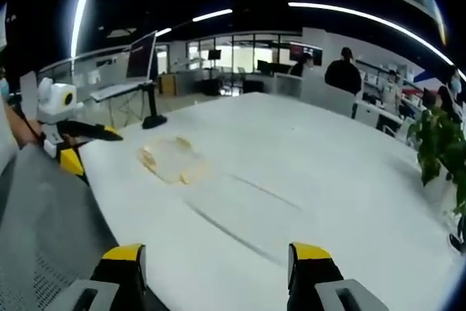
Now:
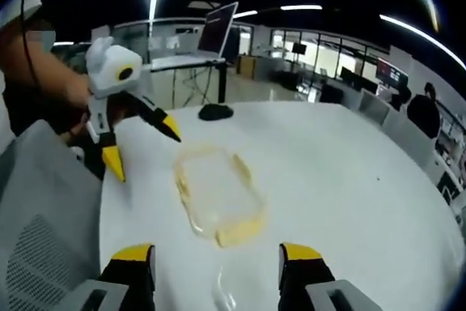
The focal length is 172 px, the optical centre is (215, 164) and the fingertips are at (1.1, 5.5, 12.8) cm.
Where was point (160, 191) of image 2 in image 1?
[133, 170]
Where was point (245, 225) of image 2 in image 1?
[196, 169]
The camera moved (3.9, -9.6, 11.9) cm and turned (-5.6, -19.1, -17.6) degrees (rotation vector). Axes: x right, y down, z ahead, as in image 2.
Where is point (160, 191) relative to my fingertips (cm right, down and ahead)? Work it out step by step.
Same point in image 1: (133, 170)
Lens distortion: small
Corrected for the turn = (133, 170) rotated by (5.6, 19.1, 17.6) degrees = (199, 139)
Parallax in y = 139 - 191 = -52 px
Pixels from centre = 139 - 164 = -25 px
Depth = (focal length × move down - pixels from centre × move ahead) / parallax = (172 × (-9.6) - (-25) × 11.9) / (-52) = (-1651.2 - (-297.5)) / (-52) = -1353.7 / (-52) = 26.0 cm
Right of the camera ≈ -8.6 cm
Down from the camera ≈ 4.2 cm
From the fingertips = (right, down, depth) - fingertips = (-8.6, 4.2, 26.0) - (1.1, 5.5, 12.8) = (-9.7, -1.3, 13.2) cm
If I closed now, would that point be between the fingertips? no
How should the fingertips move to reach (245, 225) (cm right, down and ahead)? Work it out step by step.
Same point in image 1: (196, 169)
Lens distortion: small
Corrected for the turn = (196, 169) rotated by (5.6, 19.1, 17.6) degrees = (255, 155)
Parallax in y = 155 - 225 = -70 px
Pixels from centre = 155 - 164 = -9 px
Depth = (focal length × move down - pixels from centre × move ahead) / parallax = (172 × (-9.6) - (-9) × 11.9) / (-70) = (-1651.2 - (-107.1)) / (-70) = -1544.1 / (-70) = 22.1 cm
Right of the camera ≈ 4.1 cm
Down from the camera ≈ 8.3 cm
From the fingertips = (right, down, depth) - fingertips = (4.1, 8.3, 22.1) - (1.1, 5.5, 12.8) = (3.0, 2.8, 9.3) cm
If I closed now, would that point be between the fingertips? no
